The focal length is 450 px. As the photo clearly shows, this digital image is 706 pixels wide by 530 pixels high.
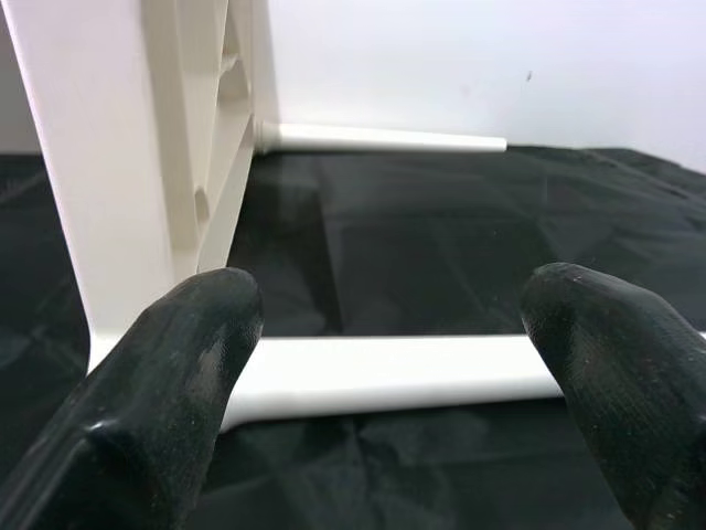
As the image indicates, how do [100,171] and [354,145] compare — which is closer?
[100,171]

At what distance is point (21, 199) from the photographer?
44.3 cm

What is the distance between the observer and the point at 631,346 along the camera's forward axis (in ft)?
0.22

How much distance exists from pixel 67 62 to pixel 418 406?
195 mm

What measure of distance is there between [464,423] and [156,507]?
17.3 centimetres

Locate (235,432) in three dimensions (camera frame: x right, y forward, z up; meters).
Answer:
(-0.054, 0.201, -0.076)

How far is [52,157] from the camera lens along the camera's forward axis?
0.15 meters

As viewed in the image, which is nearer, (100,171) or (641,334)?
(641,334)

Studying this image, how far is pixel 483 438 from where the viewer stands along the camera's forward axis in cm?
20.3

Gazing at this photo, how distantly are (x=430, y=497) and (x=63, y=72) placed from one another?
0.20 m

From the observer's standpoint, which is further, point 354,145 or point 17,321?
point 354,145

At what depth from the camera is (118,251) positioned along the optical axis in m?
0.17

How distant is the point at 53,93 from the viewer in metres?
0.14

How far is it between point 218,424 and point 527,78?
0.76m

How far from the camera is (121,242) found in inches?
6.81

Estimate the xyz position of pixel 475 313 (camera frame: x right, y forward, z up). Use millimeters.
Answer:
(80, 302, -34)

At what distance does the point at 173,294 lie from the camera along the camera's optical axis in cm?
7.7
